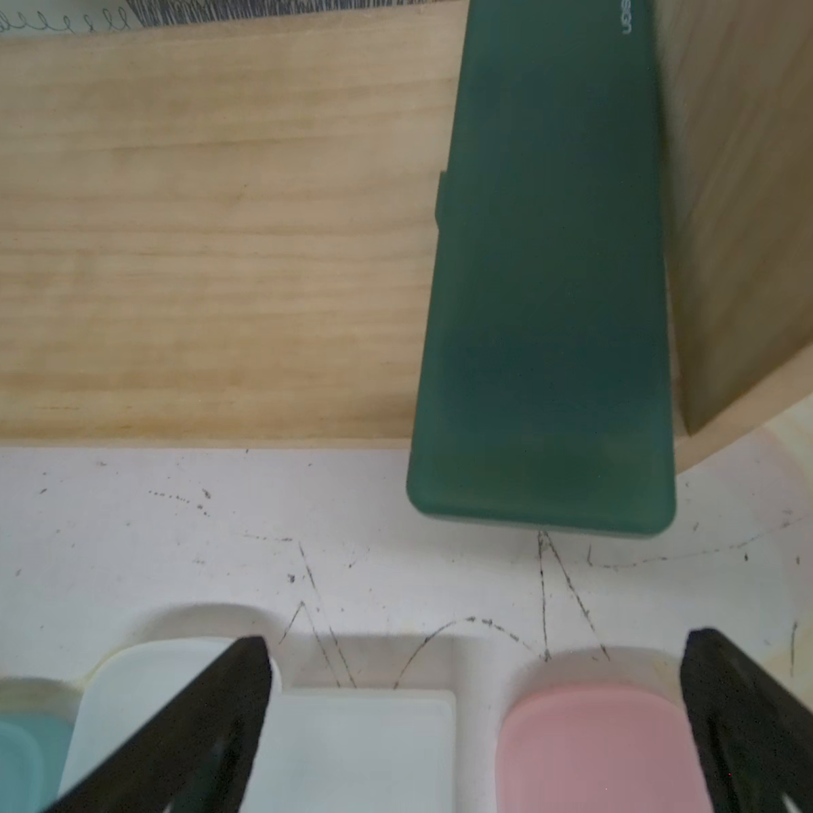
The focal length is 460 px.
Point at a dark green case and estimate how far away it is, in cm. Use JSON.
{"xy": [543, 408], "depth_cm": 12.4}
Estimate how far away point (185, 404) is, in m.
0.159
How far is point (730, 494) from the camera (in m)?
0.198
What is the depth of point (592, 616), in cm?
18.7
